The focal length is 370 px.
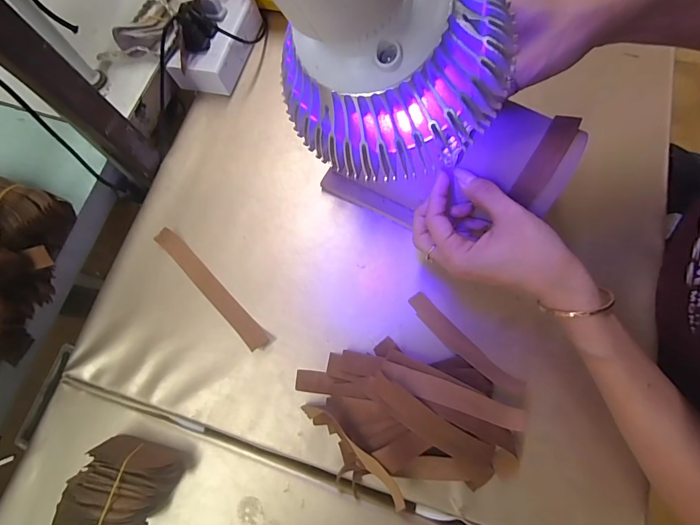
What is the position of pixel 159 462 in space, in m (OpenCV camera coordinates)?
(-0.159, 0.166, 0.317)

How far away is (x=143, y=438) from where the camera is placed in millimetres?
349

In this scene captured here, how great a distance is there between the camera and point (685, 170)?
0.40 meters

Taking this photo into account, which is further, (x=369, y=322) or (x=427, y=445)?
(x=369, y=322)

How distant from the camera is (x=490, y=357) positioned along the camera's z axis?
347 mm

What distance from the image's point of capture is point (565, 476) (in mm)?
325

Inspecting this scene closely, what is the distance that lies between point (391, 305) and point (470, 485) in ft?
0.53

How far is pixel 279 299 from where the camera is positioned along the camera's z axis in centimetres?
37.6

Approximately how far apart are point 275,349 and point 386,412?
0.389ft

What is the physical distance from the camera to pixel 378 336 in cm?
36.0

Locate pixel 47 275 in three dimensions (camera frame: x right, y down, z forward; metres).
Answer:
(-0.286, 0.012, 0.347)

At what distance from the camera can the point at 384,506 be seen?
1.095 feet

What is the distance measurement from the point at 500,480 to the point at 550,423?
6.5 cm

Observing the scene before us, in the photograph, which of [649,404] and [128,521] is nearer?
[649,404]

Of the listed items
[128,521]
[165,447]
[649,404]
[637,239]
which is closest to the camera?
[649,404]

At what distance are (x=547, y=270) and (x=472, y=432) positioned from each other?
14.3 centimetres

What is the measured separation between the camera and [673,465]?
266 mm

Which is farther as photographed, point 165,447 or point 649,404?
point 165,447

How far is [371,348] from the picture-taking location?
0.36 meters

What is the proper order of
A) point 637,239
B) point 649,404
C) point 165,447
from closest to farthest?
1. point 649,404
2. point 165,447
3. point 637,239

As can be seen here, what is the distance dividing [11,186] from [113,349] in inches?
7.04

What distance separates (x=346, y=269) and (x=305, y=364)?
100 mm

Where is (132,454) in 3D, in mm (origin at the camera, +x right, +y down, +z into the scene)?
(-182, 160, 318)
